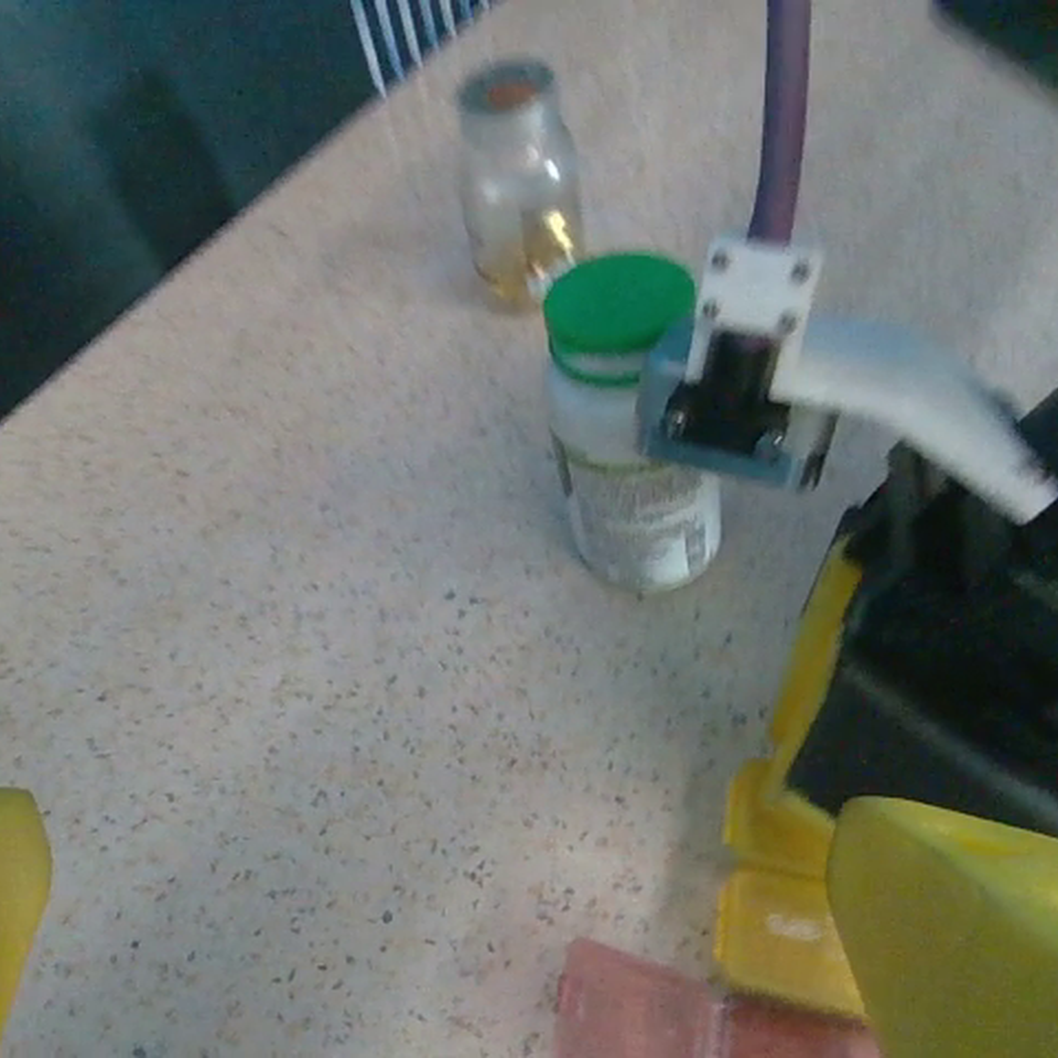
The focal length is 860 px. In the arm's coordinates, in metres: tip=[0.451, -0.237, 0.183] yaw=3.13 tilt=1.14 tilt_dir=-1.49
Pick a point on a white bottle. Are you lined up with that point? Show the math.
White bottle: pixel (644, 516)
Spot straight below the gripper: (553, 1030)
Offset right in the picture ~ 0.039 m
Offset up in the picture ~ 0.130 m
Picture right, in the arm's axes = (cos(yaw), sin(yaw)) = (cos(3.13), sin(3.13)) = (-1.000, 0.012)
Picture up, in the arm's axes = (-sin(yaw), cos(yaw)) = (-0.012, -1.000)
Move = offset right * picture right + offset up * picture up = 0.039 * (-1.000, 0.012) + 0.130 * (-0.012, -1.000) = (-0.041, -0.130) m
Target = tip + move = (0.451, -0.237) + (-0.041, -0.130) = (0.410, -0.367) m
Distance to move = sqrt((-0.041)**2 + (-0.130)**2) = 0.136 m
Lined up (within 0.02 m)? 0.136 >= 0.02, so no
